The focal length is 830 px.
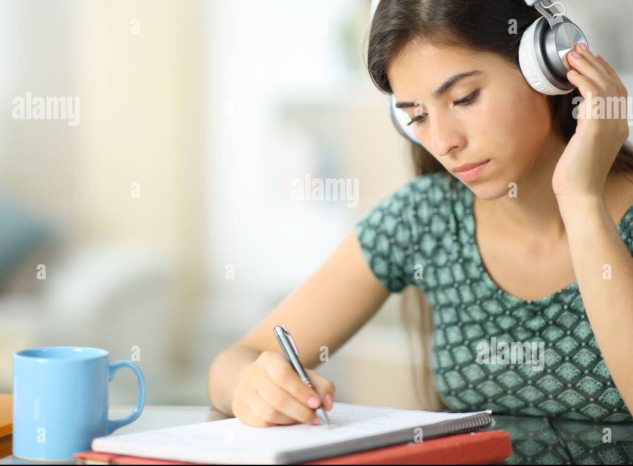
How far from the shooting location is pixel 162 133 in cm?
392

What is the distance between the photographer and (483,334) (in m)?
1.17

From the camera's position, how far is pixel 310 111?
346 centimetres

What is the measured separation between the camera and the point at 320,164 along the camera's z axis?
10.6ft

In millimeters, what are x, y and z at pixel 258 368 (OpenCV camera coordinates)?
(-54, 126, 780)

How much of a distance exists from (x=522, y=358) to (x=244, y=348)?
0.38m

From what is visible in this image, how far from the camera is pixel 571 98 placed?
43.0 inches

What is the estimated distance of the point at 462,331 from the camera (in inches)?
47.0

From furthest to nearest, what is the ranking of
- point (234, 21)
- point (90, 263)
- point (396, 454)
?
point (234, 21) > point (90, 263) > point (396, 454)

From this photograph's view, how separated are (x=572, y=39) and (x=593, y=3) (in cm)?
177

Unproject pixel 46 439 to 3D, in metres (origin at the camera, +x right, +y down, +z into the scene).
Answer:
(-0.22, 0.17, 0.68)

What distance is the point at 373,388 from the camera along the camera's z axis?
2.97 metres

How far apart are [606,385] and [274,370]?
515 mm

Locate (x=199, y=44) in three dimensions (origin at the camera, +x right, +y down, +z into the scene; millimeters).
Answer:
(-556, -895, 3953)

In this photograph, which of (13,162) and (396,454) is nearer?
(396,454)

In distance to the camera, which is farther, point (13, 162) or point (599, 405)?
point (13, 162)

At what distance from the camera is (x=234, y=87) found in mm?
3908

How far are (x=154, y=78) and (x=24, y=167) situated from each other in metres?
0.78

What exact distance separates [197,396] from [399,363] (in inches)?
42.5

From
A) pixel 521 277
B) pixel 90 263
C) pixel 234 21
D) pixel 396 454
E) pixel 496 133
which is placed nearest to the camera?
pixel 396 454

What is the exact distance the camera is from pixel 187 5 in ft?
12.7

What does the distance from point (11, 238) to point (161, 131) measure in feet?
3.19

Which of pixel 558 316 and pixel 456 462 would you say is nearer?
pixel 456 462
